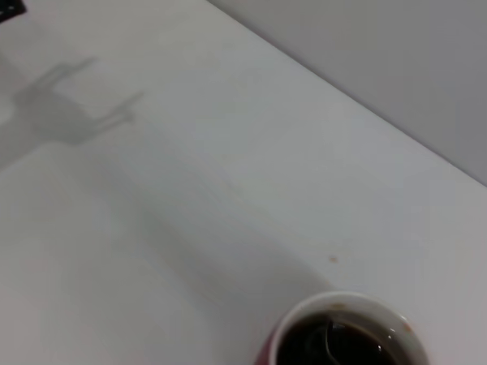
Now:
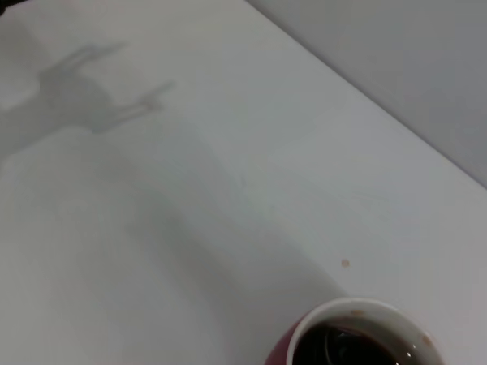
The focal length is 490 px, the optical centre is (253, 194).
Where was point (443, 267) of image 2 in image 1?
[428, 252]
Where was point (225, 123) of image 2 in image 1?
[203, 128]
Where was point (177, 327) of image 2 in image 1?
[167, 334]
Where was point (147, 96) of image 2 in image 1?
[123, 107]
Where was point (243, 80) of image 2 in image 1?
[218, 84]
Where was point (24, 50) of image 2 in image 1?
out of view
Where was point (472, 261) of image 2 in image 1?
[456, 244]
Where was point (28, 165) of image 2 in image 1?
[9, 186]
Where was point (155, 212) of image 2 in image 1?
[139, 223]
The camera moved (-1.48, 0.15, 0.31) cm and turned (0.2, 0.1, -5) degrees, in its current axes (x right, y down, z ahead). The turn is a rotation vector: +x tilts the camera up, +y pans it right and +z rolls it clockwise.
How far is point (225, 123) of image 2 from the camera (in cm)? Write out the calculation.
In image 1: (203, 128)
Lens distortion: small
With the camera's turn undone = (203, 128) rotated by (-0.2, -0.1, 5) degrees = (208, 126)
Parallax in x = 208 − 225 = -17 px
Pixels from centre = 208 − 253 = -45 px
Depth = (focal length × move right − pixels from centre × move ahead) / parallax = (490 × (-1.48) − (-45) × 0.31) / (-17) = (-725.2 − (-13.95)) / (-17) = -711.25 / (-17) = 41.8 cm
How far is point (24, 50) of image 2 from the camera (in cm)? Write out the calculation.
In image 1: out of view, so can't triangulate
Estimated depth ≈ 45.0 cm
